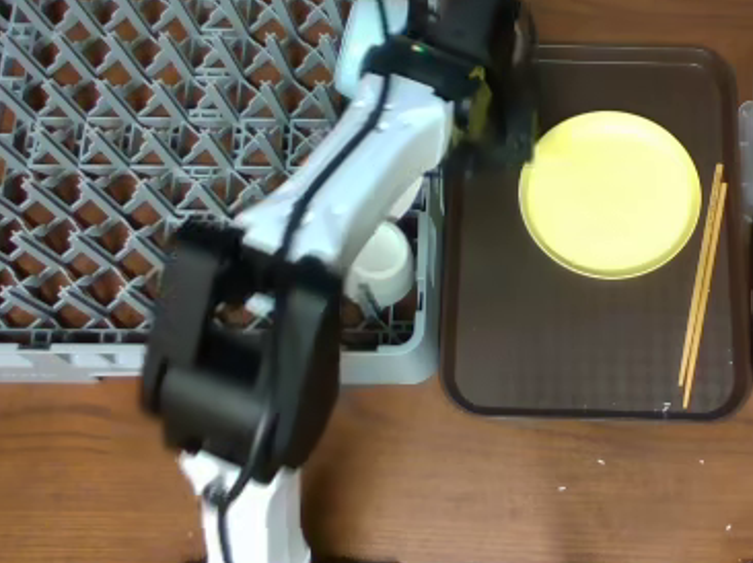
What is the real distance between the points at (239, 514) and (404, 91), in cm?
28.9
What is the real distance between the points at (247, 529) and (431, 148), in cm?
27.1
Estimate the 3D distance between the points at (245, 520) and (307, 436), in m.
0.103
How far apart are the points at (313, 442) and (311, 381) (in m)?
0.064
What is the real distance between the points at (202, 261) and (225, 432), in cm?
9.9
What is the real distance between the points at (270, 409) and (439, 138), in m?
0.218
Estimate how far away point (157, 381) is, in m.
0.514
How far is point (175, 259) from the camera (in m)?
0.493
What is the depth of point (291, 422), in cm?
50.0
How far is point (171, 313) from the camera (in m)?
0.502
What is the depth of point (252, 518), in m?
0.584
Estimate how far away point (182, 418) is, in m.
0.524
